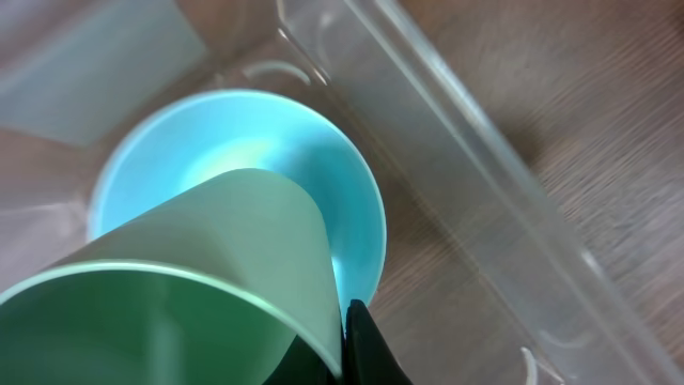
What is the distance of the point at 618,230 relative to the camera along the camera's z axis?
225mm

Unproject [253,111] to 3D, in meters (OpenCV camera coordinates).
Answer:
(-0.041, -0.038, 0.161)

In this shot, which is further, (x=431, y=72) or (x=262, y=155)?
(x=431, y=72)

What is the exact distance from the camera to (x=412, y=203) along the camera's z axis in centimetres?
21.5

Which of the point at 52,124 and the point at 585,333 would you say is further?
the point at 585,333

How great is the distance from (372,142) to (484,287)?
0.380 feet

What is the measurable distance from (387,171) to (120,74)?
16.7 cm

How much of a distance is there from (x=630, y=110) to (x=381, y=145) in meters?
0.17

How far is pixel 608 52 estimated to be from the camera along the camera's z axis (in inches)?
8.71

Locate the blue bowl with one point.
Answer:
(353, 203)

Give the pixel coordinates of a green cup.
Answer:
(204, 257)

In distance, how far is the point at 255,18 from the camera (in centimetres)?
20.5

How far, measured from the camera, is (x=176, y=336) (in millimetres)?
122

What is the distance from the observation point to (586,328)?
22.6 centimetres

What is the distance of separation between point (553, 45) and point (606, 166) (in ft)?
0.28

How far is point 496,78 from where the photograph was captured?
21.6 cm

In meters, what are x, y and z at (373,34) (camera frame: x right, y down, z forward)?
(0.018, -0.096, 0.210)

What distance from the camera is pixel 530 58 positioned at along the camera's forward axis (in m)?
0.22

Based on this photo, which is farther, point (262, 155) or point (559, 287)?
point (559, 287)
